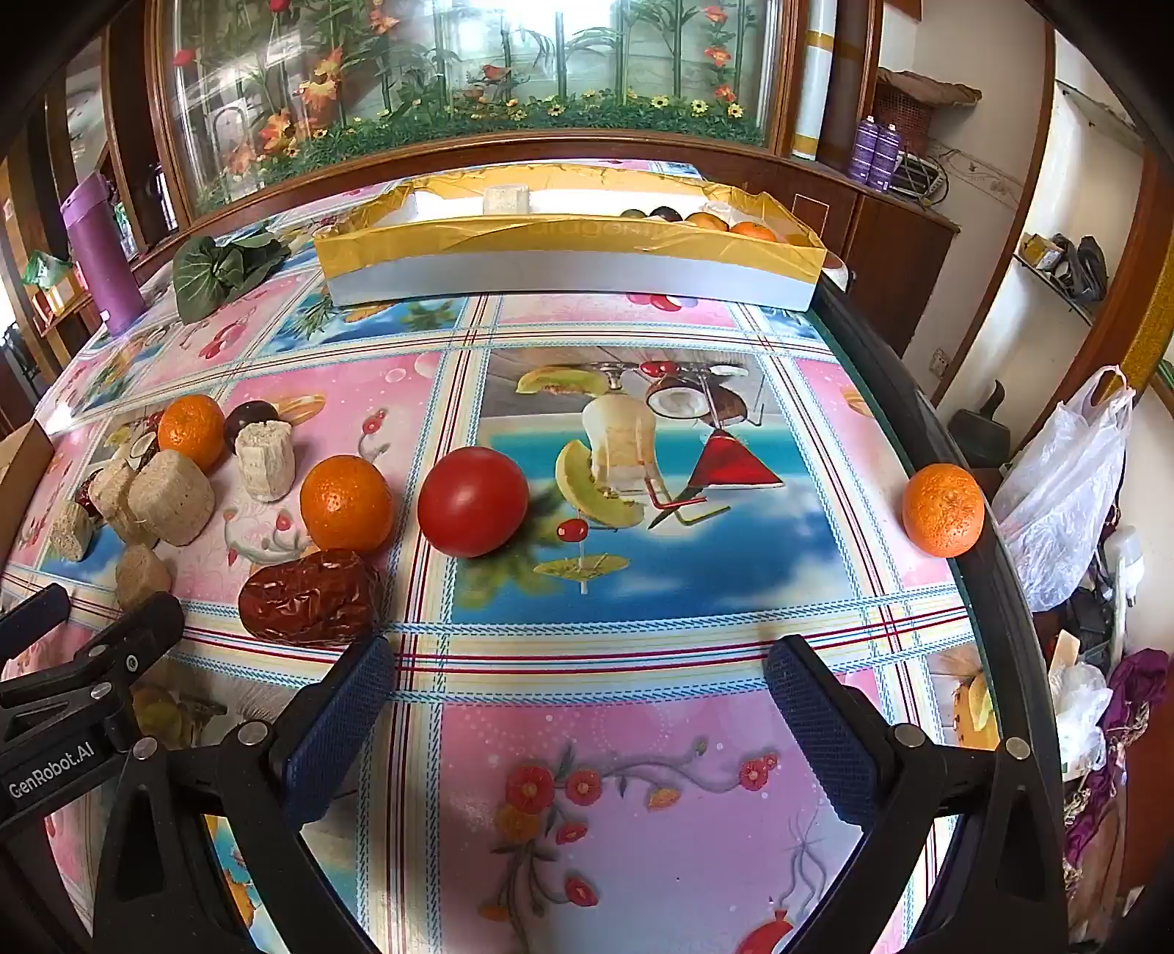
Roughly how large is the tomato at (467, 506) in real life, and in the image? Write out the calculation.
True size ~ 3.1 cm
Opposite edges: (431, 543), (512, 461)
Size in the image = sqrt((512 - 431)**2 + (543 - 461)**2) = 115 px
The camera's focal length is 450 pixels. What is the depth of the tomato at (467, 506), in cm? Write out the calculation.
Depth = focal length * true size / size in the image = 450 * 3.1 / 115 = 12.1 cm
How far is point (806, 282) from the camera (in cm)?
21.0
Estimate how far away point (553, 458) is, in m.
0.155
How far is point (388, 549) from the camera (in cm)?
13.2
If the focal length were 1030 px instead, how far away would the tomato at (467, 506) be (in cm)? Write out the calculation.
Depth = focal length * true size / size in the image = 1030 * 3.1 / 115 = 27.8 cm
